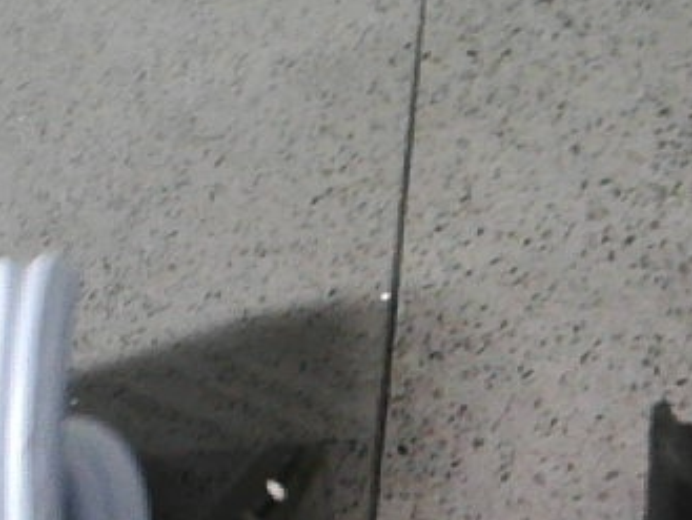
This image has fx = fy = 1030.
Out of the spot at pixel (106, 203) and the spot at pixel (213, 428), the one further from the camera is the spot at pixel (106, 203).
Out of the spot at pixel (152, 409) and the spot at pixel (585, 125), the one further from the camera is the spot at pixel (152, 409).
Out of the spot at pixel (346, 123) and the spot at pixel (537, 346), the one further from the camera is the spot at pixel (346, 123).
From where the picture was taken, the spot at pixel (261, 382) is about 29 centimetres away.
